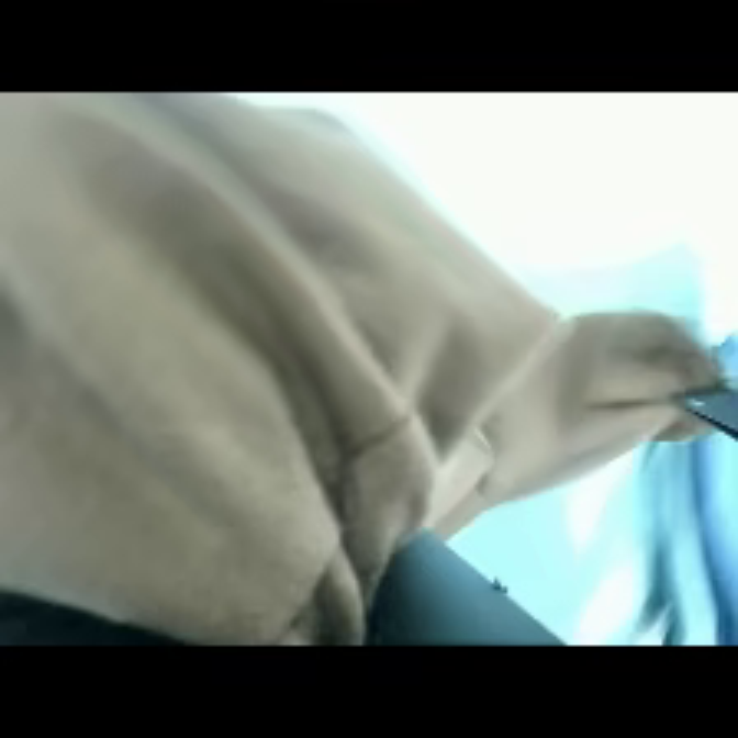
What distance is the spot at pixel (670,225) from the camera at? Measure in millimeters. Approximately 717 mm.
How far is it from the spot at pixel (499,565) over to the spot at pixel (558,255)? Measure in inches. Approximately 9.0 in.
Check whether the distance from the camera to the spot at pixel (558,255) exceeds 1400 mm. No.
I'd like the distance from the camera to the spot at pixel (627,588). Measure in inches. Approximately 26.6 in.
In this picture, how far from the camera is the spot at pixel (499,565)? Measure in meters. Approximately 0.546 m.
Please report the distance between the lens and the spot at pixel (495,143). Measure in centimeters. Approximately 52.2 cm.
